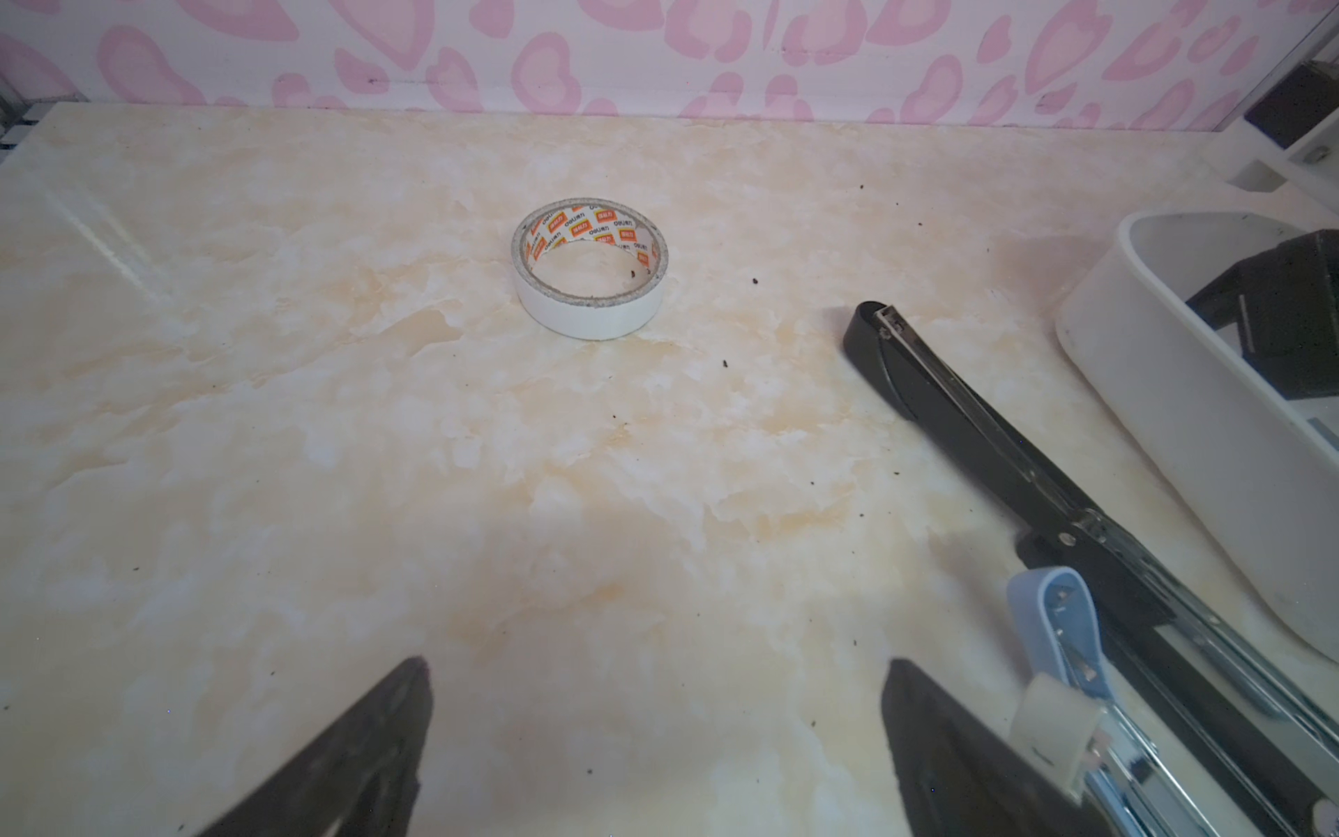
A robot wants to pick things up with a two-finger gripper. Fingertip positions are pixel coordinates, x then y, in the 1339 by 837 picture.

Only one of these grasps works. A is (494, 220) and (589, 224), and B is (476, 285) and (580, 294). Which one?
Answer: B

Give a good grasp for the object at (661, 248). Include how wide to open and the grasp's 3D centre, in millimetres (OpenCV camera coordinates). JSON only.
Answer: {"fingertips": [[497, 272], [550, 273]], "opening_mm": 31, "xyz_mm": [-78, -82, 284]}

